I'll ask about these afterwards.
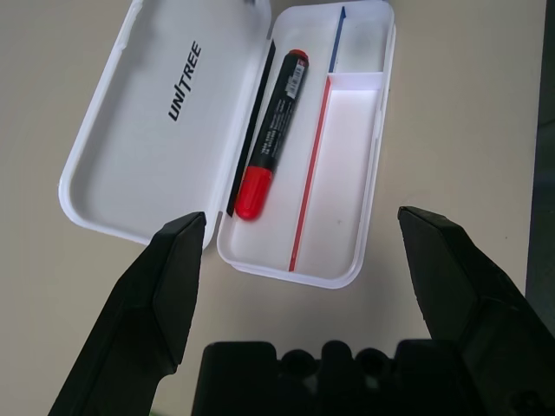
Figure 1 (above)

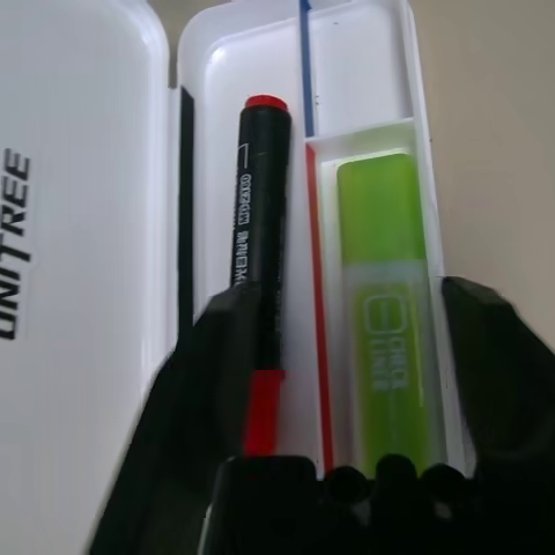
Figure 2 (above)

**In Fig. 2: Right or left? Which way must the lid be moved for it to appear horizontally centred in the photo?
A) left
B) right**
A

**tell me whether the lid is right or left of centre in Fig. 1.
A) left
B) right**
A

